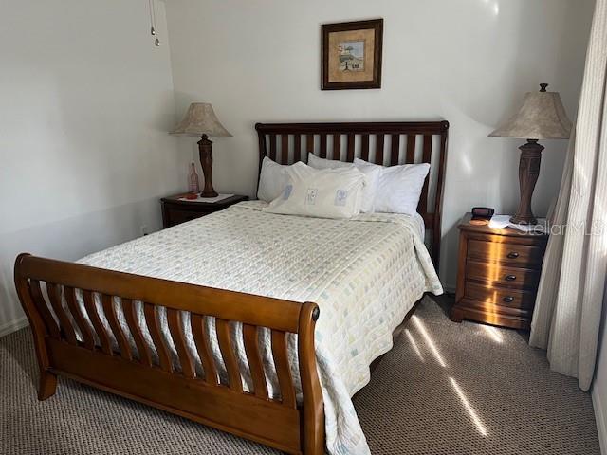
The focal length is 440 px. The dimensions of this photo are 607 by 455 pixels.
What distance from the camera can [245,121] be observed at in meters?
3.65

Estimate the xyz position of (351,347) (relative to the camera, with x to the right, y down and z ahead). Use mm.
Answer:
(187, 469, 1720)

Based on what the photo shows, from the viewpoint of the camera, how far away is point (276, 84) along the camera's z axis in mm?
3449

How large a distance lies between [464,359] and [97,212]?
8.85ft

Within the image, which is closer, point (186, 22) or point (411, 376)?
point (411, 376)

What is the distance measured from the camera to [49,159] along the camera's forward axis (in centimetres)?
289

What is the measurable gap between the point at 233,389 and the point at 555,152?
7.78 feet

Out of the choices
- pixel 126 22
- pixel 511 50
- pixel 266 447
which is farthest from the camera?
pixel 126 22

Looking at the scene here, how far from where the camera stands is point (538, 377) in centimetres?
219

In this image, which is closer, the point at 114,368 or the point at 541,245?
the point at 114,368

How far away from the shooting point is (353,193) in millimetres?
2811

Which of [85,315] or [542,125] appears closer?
[85,315]

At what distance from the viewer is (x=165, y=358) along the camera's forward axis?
170cm

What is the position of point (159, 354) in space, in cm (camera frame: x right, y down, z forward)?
(-55, 49, 170)

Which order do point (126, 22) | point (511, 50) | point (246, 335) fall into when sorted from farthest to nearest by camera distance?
1. point (126, 22)
2. point (511, 50)
3. point (246, 335)

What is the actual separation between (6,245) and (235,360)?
2.00 meters

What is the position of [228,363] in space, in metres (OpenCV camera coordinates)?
(-0.27, 0.48, 1.55)

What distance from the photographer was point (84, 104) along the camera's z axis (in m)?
3.09

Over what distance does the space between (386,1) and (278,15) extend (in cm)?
83

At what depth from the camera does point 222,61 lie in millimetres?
3613

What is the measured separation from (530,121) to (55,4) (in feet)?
9.75

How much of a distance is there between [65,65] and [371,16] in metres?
2.08

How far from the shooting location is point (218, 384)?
1.64m
